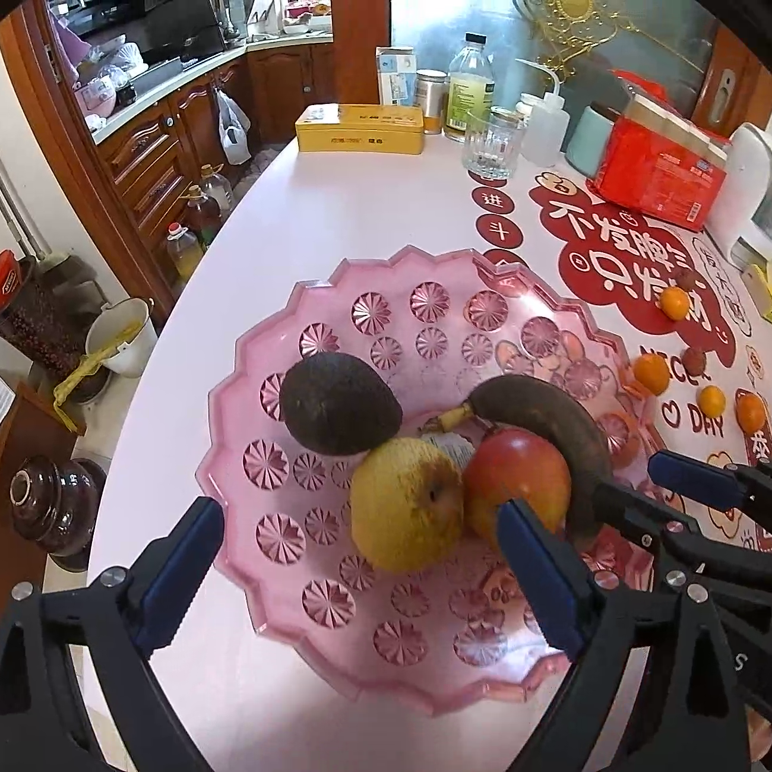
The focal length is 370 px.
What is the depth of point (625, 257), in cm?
35.0
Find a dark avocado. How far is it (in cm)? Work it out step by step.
Pixel: (339, 408)
Edges: (313, 355), (361, 451)
Size in pixels = √((361 − 313)² + (451 − 355)²) = 107 px
Physical size ≈ 5.8 cm
Depth = focal length × physical size ÷ size in pixels = 370 × 5.8 ÷ 107 = 20.1 cm
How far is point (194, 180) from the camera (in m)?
1.248
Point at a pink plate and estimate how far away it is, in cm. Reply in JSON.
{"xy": [448, 636], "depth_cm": 16.2}
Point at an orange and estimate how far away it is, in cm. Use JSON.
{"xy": [649, 368], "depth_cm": 24.4}
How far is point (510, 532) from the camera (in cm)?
10.0
